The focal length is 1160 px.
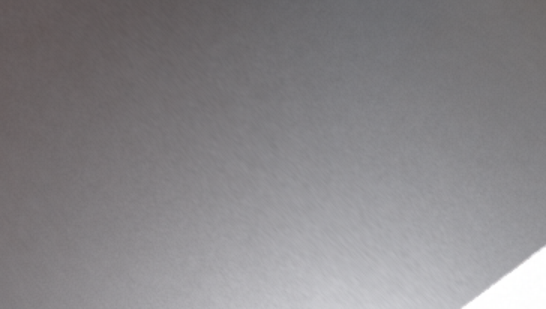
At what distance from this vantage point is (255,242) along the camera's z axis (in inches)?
59.16

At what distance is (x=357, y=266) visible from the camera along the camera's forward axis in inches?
57.98

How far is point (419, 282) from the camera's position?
4.768ft

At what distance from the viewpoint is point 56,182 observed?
62.13 inches
